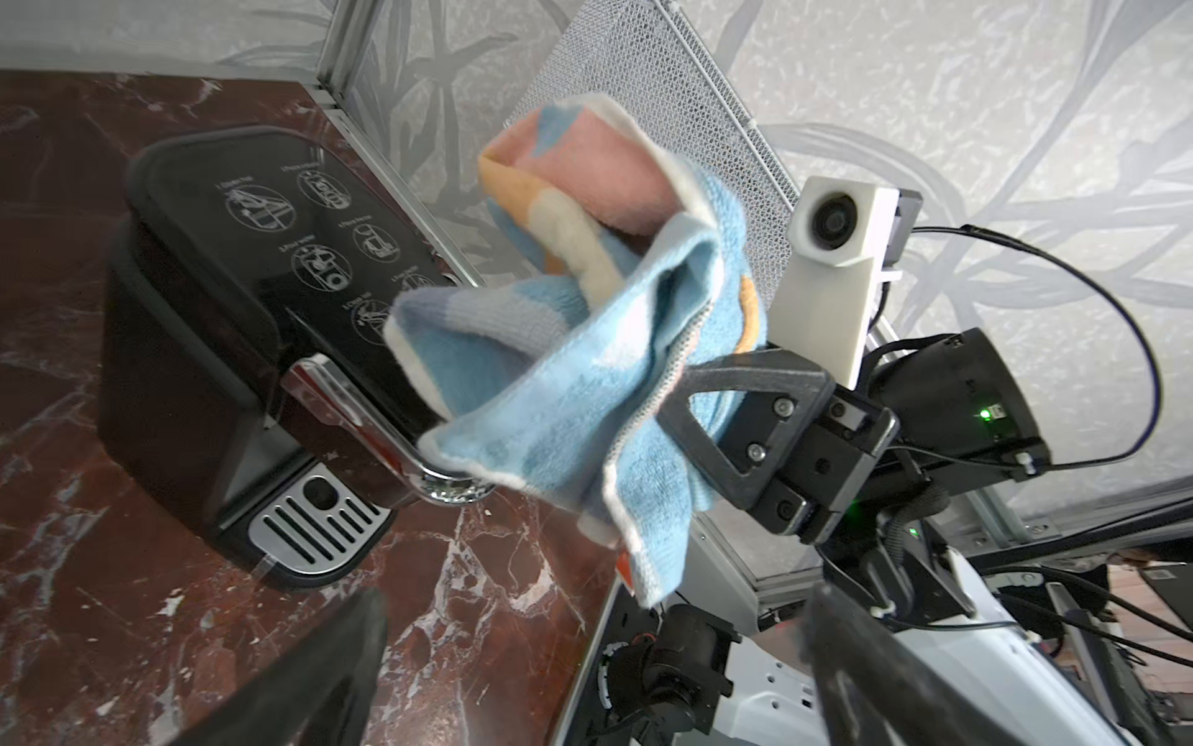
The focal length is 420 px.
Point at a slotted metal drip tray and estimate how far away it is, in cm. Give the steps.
Pixel: (317, 524)
Edge pixels: (283, 489), (352, 558)
Size in the image = sqrt((352 - 283)^2 + (558 - 489)^2) = 98 px
Real size: about 7.2 cm
Depth = focal length * real size / size in the image = 420 * 7.2 / 98 = 30.9 cm
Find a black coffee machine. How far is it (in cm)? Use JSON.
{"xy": [267, 418], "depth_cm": 20.2}
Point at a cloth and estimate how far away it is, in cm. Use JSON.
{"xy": [544, 363], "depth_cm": 9.7}
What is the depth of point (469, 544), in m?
0.427
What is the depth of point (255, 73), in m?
0.506
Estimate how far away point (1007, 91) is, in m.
0.374
